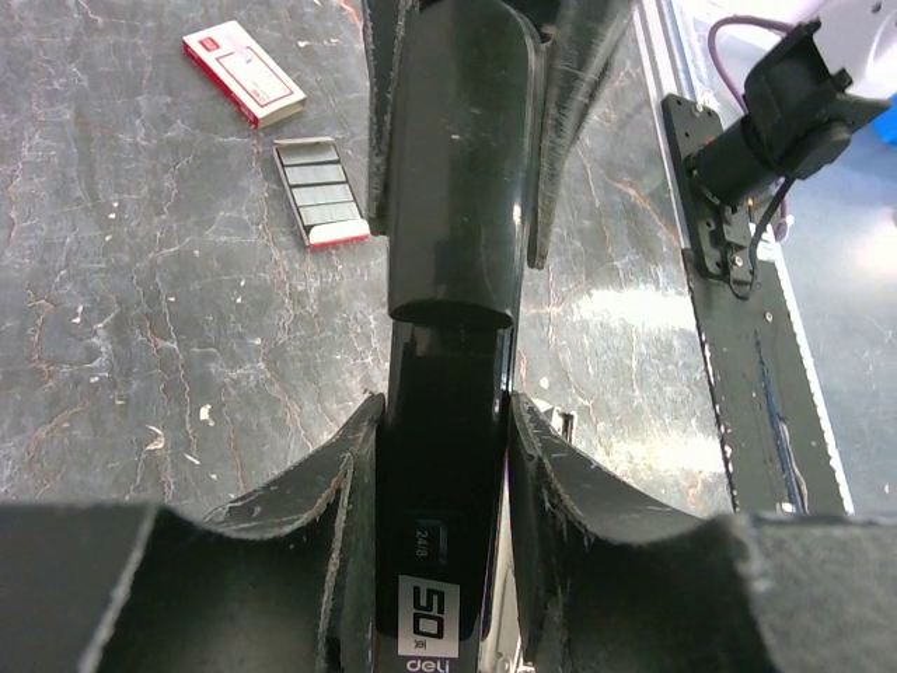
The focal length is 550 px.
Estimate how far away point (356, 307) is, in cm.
32.7
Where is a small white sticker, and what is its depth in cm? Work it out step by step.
Location: (428, 603)
Opposite edges: (400, 616), (459, 616)
Size in pixels = 459 - 400 = 59 px
Real size: about 1.3 cm
Depth = focal length * real size / size in pixels = 550 * 1.3 / 59 = 12.1 cm
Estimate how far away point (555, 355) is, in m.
0.37
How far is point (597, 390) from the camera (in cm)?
37.8
